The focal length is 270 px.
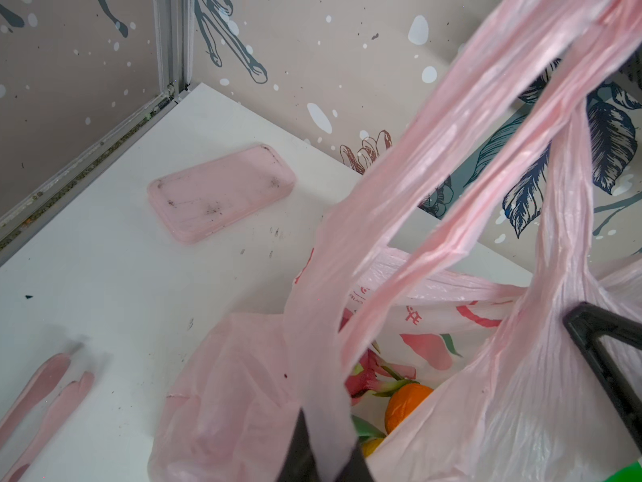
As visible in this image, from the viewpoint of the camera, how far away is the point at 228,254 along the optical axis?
1.222 ft

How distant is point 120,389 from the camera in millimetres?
267

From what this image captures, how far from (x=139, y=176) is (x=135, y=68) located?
18.8 cm

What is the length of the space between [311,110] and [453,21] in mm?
253

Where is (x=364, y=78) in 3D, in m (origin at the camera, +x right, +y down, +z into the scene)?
(0.073, -0.257, 0.453)

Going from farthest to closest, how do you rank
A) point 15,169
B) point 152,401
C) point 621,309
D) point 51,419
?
point 15,169 → point 152,401 → point 51,419 → point 621,309

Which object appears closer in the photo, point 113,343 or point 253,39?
point 113,343

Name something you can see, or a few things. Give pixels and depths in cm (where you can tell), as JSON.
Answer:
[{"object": "orange ball", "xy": [406, 403]}, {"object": "flat pink case", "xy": [220, 192], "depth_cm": 37.6}, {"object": "yellow ball", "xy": [371, 446]}]

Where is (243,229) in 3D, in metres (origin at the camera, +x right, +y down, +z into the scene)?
(-0.113, -0.017, 0.399)

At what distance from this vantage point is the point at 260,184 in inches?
16.12

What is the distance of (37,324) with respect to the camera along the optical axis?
0.26 metres

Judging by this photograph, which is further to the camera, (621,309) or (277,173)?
(277,173)

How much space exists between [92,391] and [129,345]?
0.04m

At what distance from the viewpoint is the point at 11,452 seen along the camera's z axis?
0.704ft

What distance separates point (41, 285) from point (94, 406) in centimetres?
12.8

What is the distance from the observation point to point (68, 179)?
1.250 ft

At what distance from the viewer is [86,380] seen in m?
0.24

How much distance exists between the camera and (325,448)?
65 millimetres
